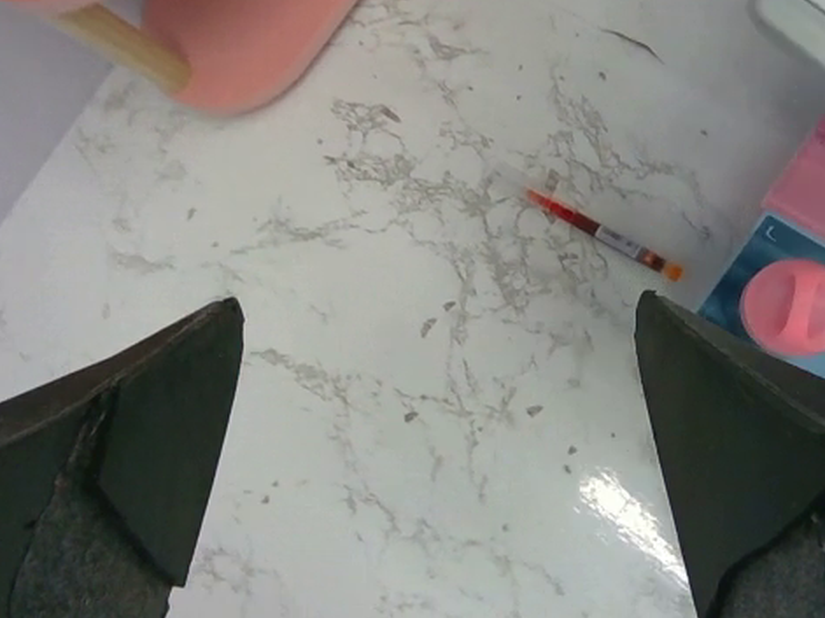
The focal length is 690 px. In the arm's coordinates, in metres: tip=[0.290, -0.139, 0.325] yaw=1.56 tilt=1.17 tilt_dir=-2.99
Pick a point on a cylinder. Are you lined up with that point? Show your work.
Cylinder: at (796, 305)
Going straight down, the gripper lands at: (614, 378)
Offset right in the picture ≈ 0.093 m
Offset up in the picture ≈ 0.021 m
Picture right, in the arm's axes = (cos(yaw), sin(yaw)) = (cos(1.56), sin(1.56)) = (0.011, 1.000)
Picture up, in the arm's axes = (-sin(yaw), cos(yaw)) = (-1.000, 0.011)
Move = offset right × picture right + offset up × picture up = 0.093 × (0.011, 1.000) + 0.021 × (-1.000, 0.011) = (-0.020, 0.093) m
Target = tip + move = (0.290, -0.139) + (-0.020, 0.093) = (0.270, -0.046) m
Distance to move = √((-0.020)² + 0.093²) = 0.095 m
Lined up (within 0.02 m)? 0.095 ≥ 0.02, so no
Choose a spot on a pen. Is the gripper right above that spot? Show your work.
Pen: at (608, 231)
Going straight down, the gripper lands at: (614, 378)
Offset right in the picture ≈ 0.004 m
Offset up in the picture ≈ 0.092 m
Picture right, in the arm's axes = (cos(yaw), sin(yaw)) = (cos(1.56), sin(1.56)) = (0.011, 1.000)
Picture up, in the arm's axes = (-sin(yaw), cos(yaw)) = (-1.000, 0.011)
Move = offset right × picture right + offset up × picture up = 0.004 × (0.011, 1.000) + 0.092 × (-1.000, 0.011) = (-0.092, 0.005) m
Target = tip + move = (0.290, -0.139) + (-0.092, 0.005) = (0.198, -0.134) m
Distance to move = √((-0.092)² + 0.005²) = 0.092 m
Lined up (within 0.02 m)? 0.092 ≥ 0.02, so no
